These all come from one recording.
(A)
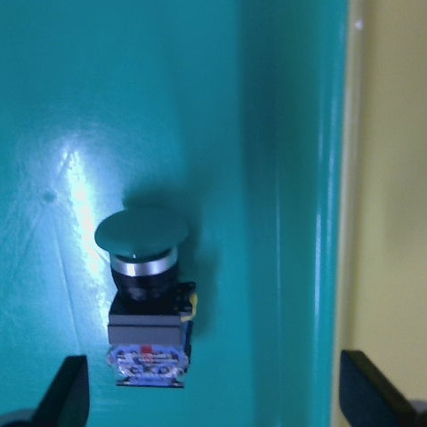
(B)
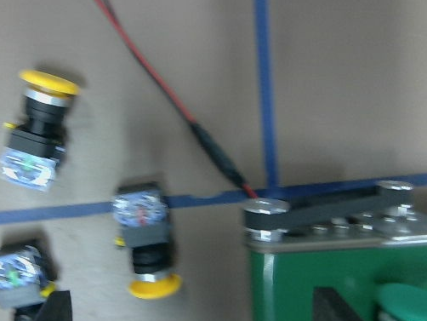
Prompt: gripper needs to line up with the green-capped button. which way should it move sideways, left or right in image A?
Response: left

